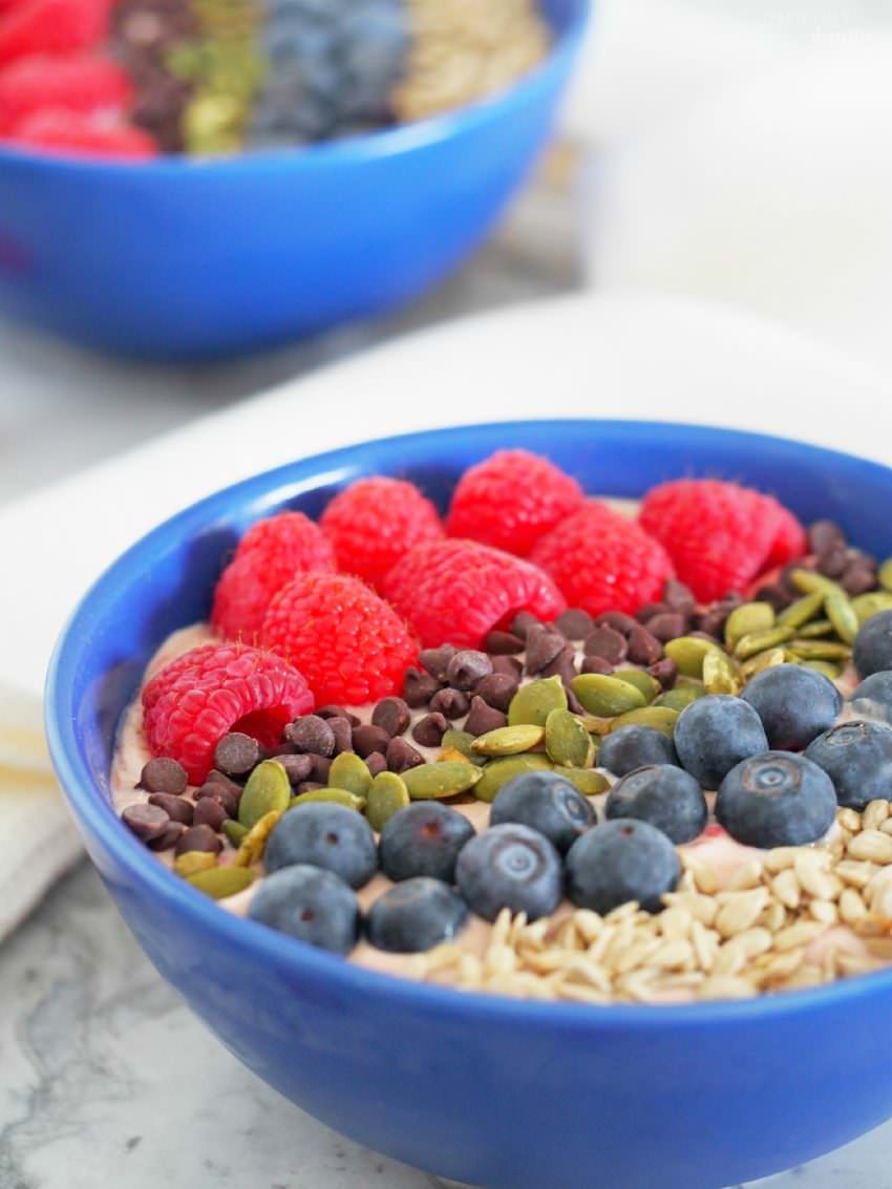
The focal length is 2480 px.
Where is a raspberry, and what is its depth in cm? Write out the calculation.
Location: (466, 590)
Endpoints: (383, 590), (559, 592)
Apparent size = sqrt((559 - 383)^2 + (592 - 590)^2) = 176 px
Actual size: about 2.5 cm
Depth = focal length * actual size / apparent size = 2480 * 2.5 / 176 = 35.2 cm
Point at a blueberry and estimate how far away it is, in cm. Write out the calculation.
Location: (777, 801)
Endpoints: (716, 803), (835, 799)
Apparent size = sqrt((835 - 716)^2 + (803 - 799)^2) = 119 px
Actual size: about 1.4 cm
Depth = focal length * actual size / apparent size = 2480 * 1.4 / 119 = 29.2 cm
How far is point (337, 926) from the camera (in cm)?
28.4
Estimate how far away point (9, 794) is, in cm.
35.8
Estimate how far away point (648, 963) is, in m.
0.280
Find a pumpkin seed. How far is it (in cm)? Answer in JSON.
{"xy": [440, 779], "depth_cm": 31.0}
